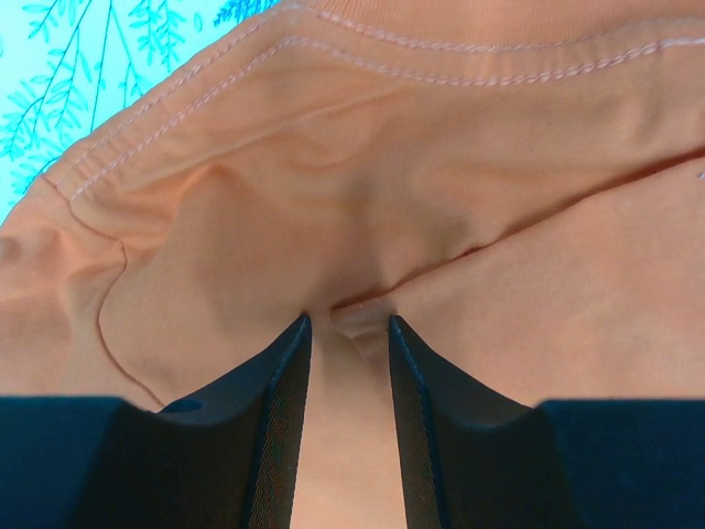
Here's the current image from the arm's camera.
**Question:** Distance of the spot at pixel (585,349) relative to the spot at pixel (55,49) in centimetres?
**Answer:** 20.3 centimeters

**Question:** Pick the nearer of the spot at pixel (136,342) and the spot at pixel (386,95).
**Answer:** The spot at pixel (386,95)

**Question:** Can you tell how far the spot at pixel (444,331) is from the camera in centimetres?
**Answer:** 15.3 centimeters

**Question:** Which sits in front relative to the camera, the spot at pixel (585,349) or the spot at pixel (562,109)?
**Answer:** The spot at pixel (562,109)

**Question:** Please report the distance between the lens and the spot at pixel (437,120). Give it in centimetres.
**Answer:** 13.1 centimeters

